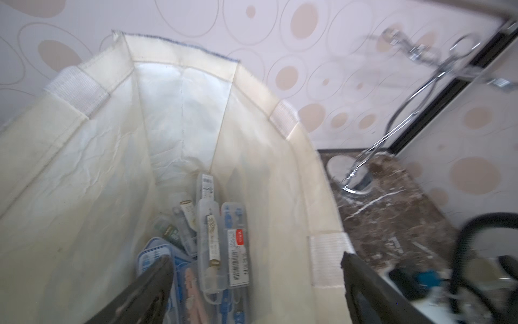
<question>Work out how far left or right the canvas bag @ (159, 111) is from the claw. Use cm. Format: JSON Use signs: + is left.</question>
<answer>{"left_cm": 15.4}</answer>
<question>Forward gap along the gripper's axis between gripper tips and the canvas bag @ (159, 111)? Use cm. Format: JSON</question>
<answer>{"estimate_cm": 22.7}</answer>
